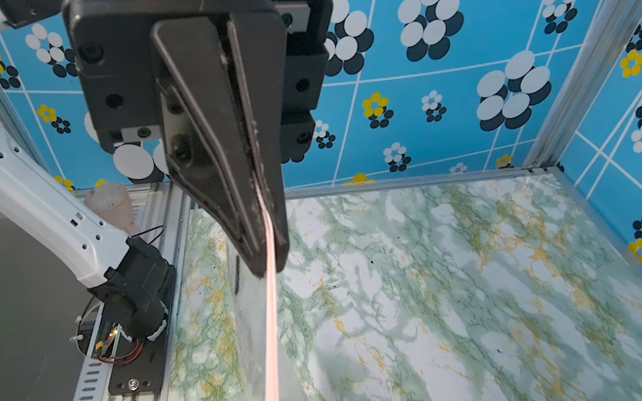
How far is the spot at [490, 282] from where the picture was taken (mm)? 628 mm.
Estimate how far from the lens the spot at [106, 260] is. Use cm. 39.7 cm.
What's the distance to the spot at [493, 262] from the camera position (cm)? 65.6 cm.
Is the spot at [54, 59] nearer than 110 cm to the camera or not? Yes.
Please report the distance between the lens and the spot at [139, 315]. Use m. 0.456 m.
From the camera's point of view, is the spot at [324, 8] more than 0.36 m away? No.
